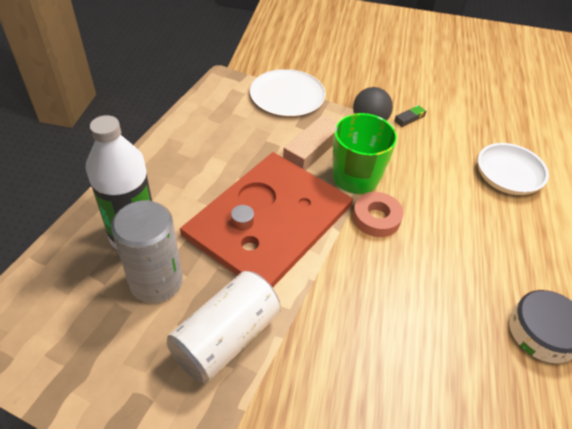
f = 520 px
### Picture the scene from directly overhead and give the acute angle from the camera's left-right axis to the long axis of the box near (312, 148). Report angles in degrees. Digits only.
53

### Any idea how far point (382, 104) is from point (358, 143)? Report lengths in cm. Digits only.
8.6

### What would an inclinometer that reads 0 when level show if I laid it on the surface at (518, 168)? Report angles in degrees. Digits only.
0

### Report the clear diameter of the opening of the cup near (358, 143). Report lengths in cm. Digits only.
8.3

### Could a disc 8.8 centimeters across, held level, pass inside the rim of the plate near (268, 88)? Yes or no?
yes

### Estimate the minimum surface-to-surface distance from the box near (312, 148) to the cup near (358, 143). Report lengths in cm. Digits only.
2.7

